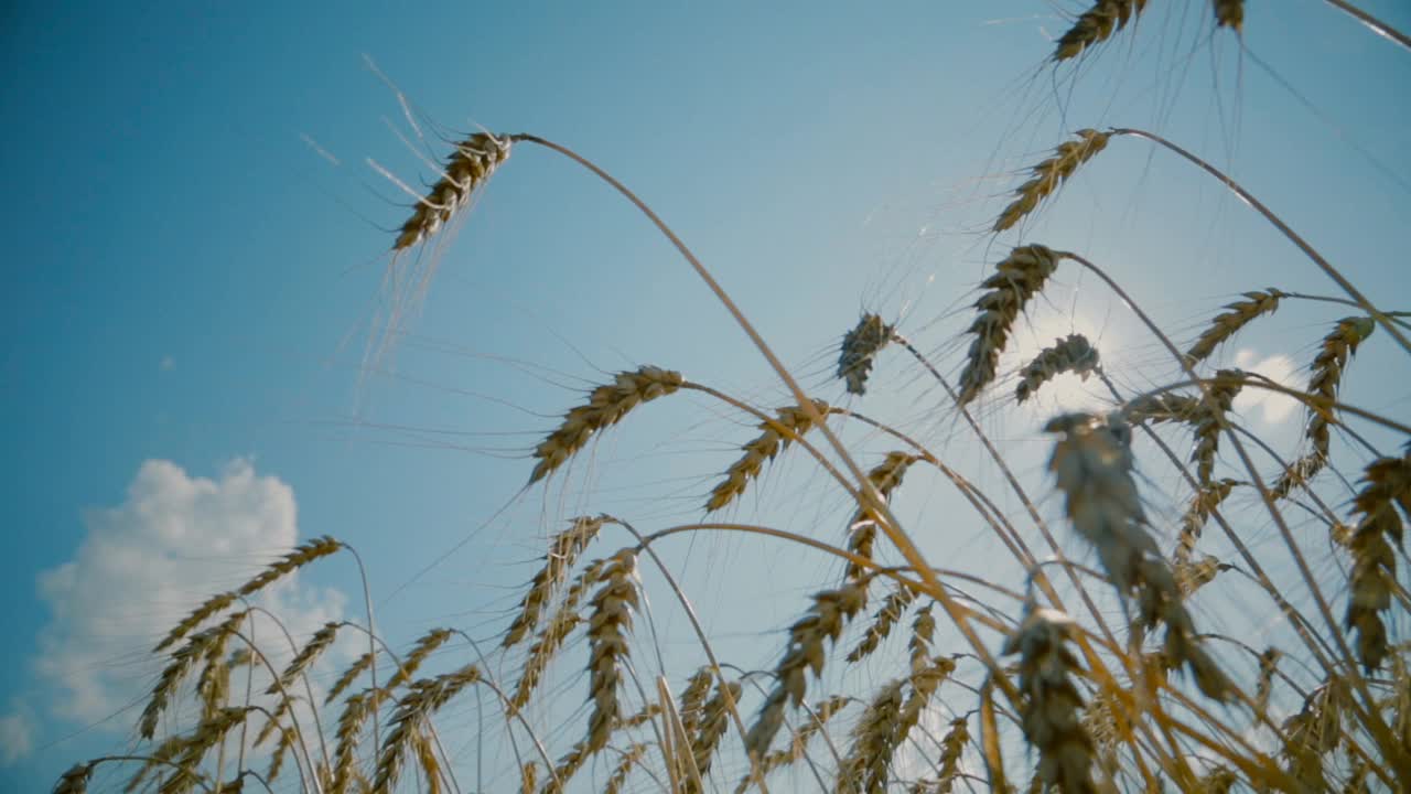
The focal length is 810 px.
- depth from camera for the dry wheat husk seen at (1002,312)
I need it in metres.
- 0.399 metres
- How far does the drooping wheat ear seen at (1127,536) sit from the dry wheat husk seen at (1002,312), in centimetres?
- 22.1 centimetres
